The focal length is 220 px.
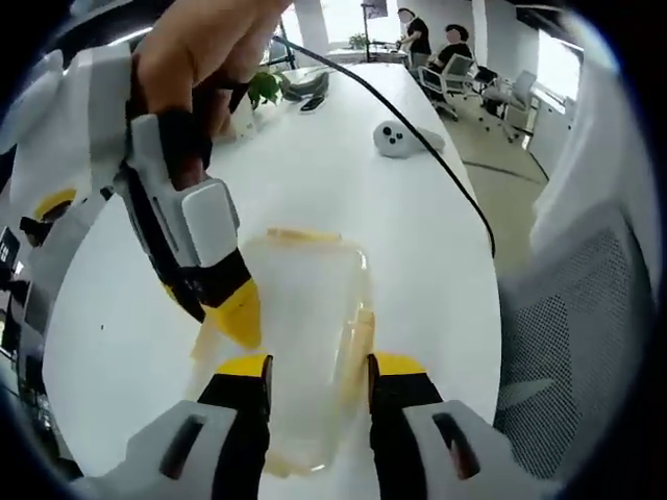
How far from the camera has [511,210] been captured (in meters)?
1.192

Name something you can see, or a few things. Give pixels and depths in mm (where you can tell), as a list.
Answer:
- mesh chair (584, 333)
- white controller (406, 139): 321 mm
- white table (417, 239): 246 mm
- small plant (266, 89): 430 mm
- clear plastic food container (307, 302)
- black cable (451, 175)

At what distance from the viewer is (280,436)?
14.5 centimetres

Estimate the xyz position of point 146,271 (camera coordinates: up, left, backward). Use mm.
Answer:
(-33, 314, -282)

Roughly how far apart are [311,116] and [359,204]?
380 millimetres

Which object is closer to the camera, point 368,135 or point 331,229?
point 331,229

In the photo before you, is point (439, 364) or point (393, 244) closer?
point (439, 364)

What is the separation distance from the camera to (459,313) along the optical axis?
189 mm

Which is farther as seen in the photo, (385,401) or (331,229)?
(331,229)

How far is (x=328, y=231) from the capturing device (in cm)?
26.9

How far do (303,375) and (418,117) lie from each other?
576 millimetres

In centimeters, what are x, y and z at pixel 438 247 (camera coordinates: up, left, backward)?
(0.6, -12.7, -23.5)

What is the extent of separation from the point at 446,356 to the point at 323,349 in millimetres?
117

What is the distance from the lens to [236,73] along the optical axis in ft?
0.281

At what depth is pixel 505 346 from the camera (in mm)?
169

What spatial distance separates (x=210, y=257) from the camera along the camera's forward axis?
77 mm

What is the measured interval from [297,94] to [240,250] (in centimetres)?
61.6

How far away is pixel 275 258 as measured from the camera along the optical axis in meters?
0.258
